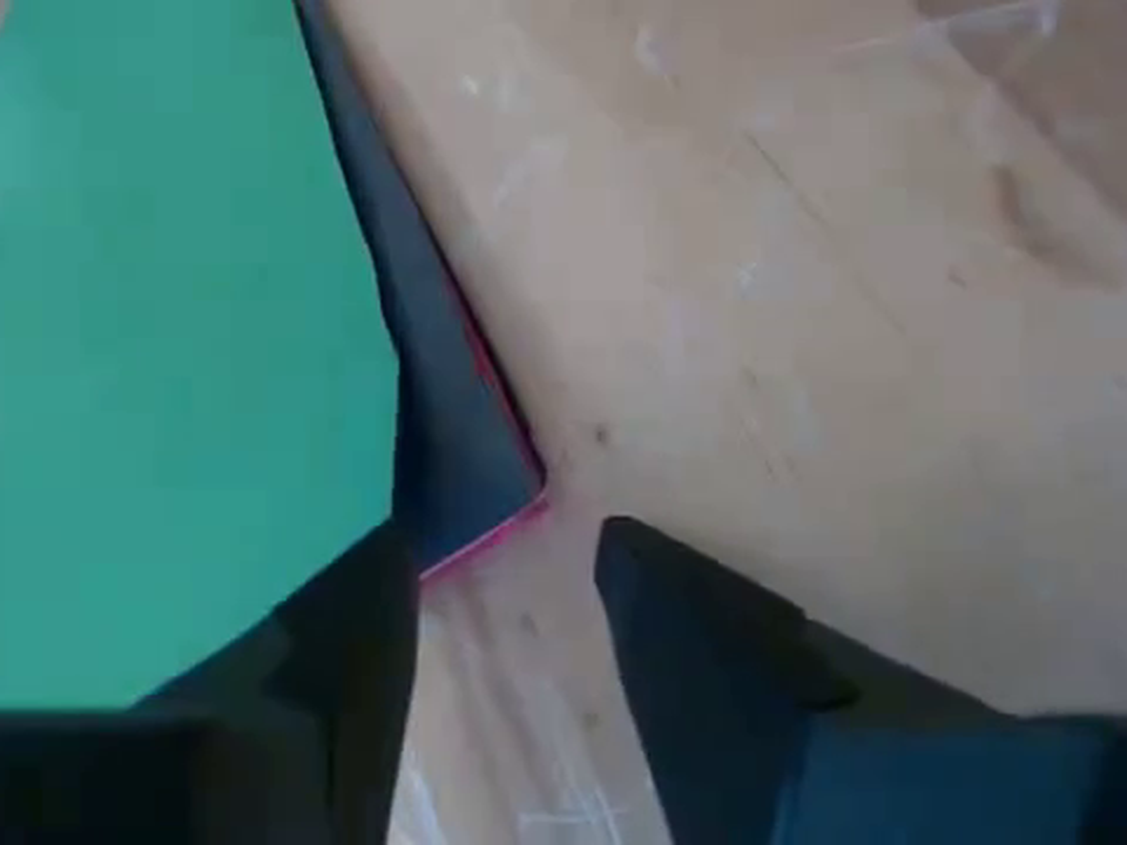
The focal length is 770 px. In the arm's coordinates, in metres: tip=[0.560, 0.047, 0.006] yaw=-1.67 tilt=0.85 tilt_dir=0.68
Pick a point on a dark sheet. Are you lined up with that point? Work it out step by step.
Dark sheet: at (454, 447)
Where the gripper would land if it went straight down: (566, 556)
Gap right in the image ≈ -0.019 m
Gap up in the image ≈ 0.019 m
Image right, in the arm's axes = (cos(yaw), sin(yaw)) = (cos(-1.67), sin(-1.67)) = (-0.099, -0.995)
Image up, in the arm's axes = (-sin(yaw), cos(yaw)) = (0.995, -0.099)
Move = gap right · image right + gap up · image up = -0.019 · (-0.099, -0.995) + 0.019 · (0.995, -0.099) = (0.021, 0.017) m
Target = tip + move = (0.560, 0.047) + (0.021, 0.017) = (0.581, 0.064) m
Length of the move = √(0.021² + 0.017²) = 0.027 m
Lined up (within 0.02 m)? 0.027 ≥ 0.02, so no
